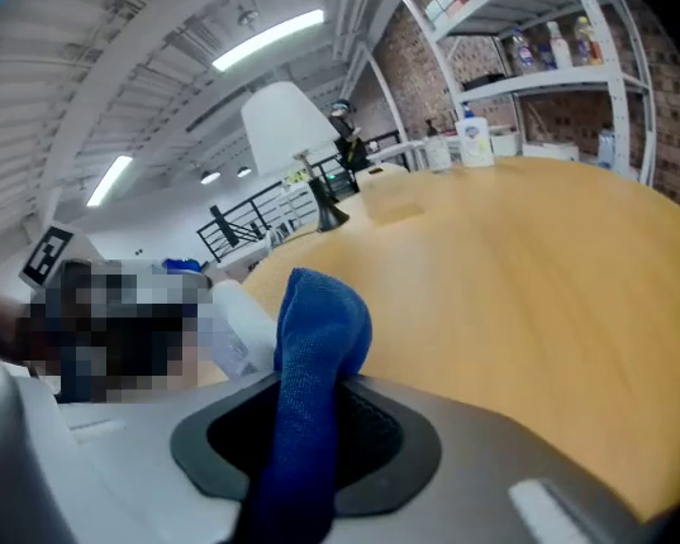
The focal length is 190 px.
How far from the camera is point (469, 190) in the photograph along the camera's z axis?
0.37m

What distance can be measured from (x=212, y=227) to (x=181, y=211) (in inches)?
41.16

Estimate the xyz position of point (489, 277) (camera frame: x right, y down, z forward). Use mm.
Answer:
(157, 5, 180)

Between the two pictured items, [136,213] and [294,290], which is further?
[136,213]

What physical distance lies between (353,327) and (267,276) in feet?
1.10

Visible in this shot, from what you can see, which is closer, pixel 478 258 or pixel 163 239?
pixel 478 258

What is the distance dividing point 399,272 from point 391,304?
55 mm

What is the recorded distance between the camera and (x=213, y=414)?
4.7cm

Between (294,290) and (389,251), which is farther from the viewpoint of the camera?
(389,251)

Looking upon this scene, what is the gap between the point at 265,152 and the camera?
0.35 m

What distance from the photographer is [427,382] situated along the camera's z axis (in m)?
0.13

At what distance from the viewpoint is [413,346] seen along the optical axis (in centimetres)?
15.6

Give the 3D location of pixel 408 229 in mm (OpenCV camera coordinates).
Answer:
(120, -74, 329)

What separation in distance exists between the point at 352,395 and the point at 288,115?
456 millimetres

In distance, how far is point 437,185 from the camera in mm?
463

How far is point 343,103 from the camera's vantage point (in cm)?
189.4

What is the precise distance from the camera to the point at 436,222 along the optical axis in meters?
0.31
